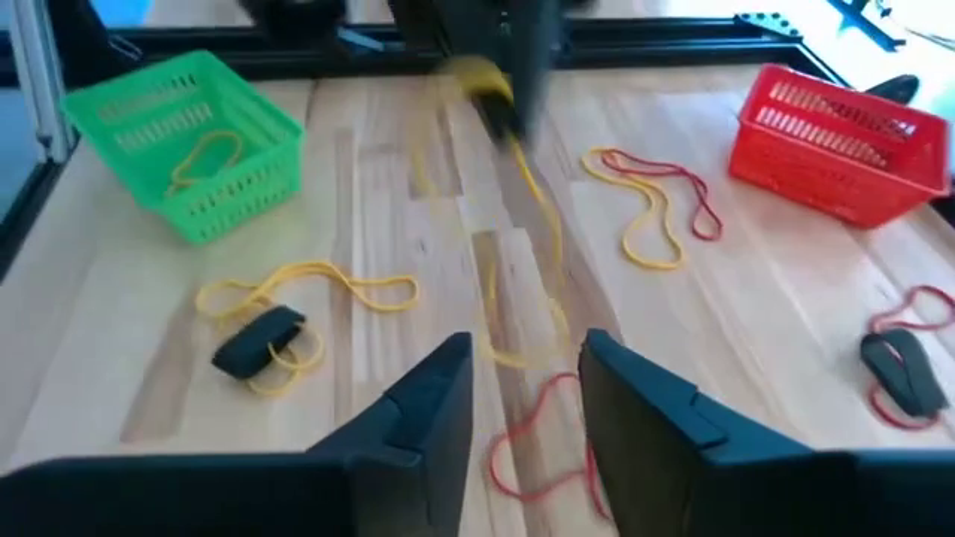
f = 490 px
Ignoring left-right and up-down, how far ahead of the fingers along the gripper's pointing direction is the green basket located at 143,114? About 30.7 cm.
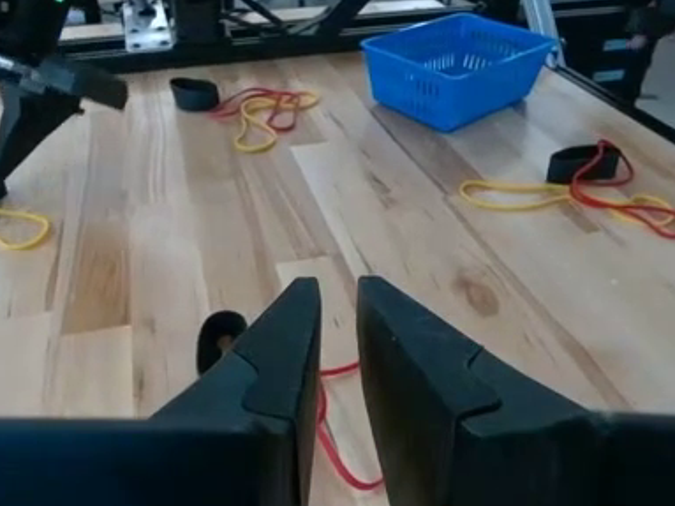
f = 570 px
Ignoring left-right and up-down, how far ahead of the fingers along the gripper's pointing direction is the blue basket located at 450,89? About 37.3 cm.
